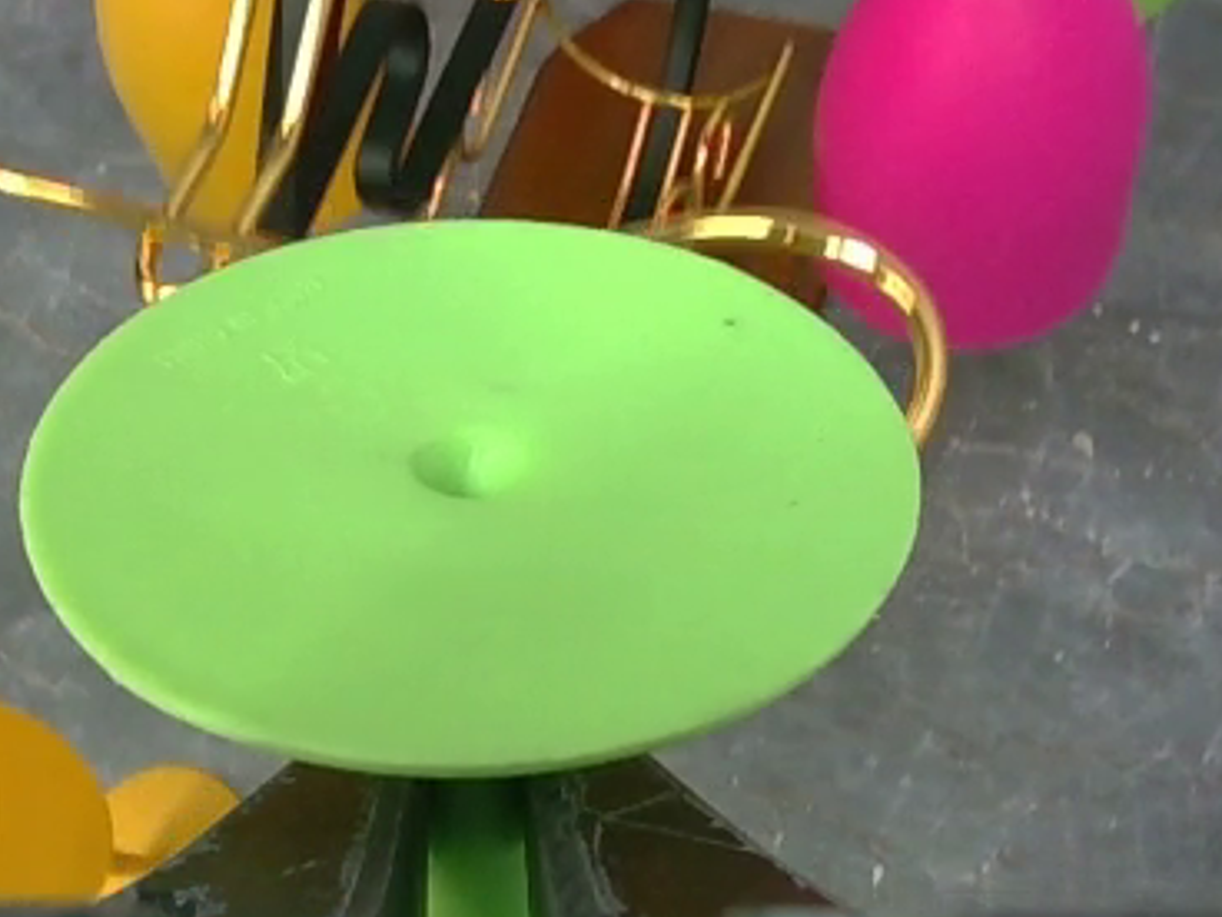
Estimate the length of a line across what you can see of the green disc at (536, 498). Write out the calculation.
Actual span ~ 7.3 cm
Edges: (21, 498), (918, 498)
Span in the image = 918 - 21 = 897 px
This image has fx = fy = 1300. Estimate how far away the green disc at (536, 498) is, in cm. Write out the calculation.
Depth = focal length * actual span / span in the image = 1300 * 7.3 / 897 = 10.6 cm
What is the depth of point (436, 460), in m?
0.114
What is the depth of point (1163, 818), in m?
0.400
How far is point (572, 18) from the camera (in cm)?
54.2
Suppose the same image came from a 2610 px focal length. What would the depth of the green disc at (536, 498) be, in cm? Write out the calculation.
Depth = focal length * actual span / span in the image = 2610 * 7.3 / 897 = 21.2 cm
